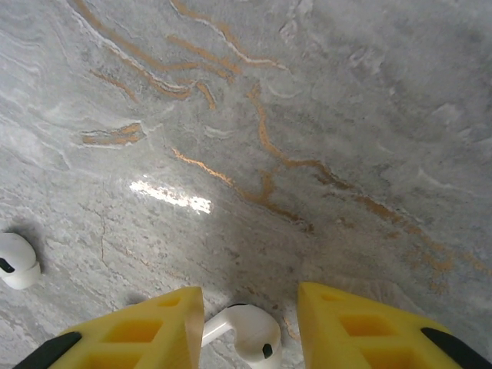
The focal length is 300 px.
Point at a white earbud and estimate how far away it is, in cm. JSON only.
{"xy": [257, 342], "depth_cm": 8.9}
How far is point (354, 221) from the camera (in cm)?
8.2
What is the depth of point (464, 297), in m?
0.08
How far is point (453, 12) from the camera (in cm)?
6.3
